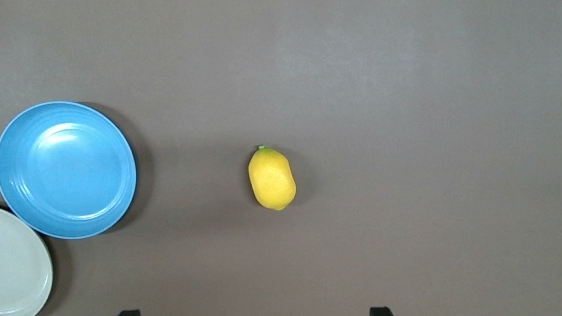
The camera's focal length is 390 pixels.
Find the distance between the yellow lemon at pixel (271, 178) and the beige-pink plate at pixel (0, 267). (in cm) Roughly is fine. Somewhere around 45 cm.
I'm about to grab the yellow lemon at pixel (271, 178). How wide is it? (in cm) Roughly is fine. 6 cm or so.
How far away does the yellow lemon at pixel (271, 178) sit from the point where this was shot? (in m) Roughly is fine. I'd estimate 0.51 m.
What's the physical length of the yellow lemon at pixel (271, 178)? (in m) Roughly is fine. About 0.09 m.
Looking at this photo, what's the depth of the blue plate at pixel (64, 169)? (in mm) The depth is 561 mm.
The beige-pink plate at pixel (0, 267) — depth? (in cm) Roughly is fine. Roughly 59 cm.
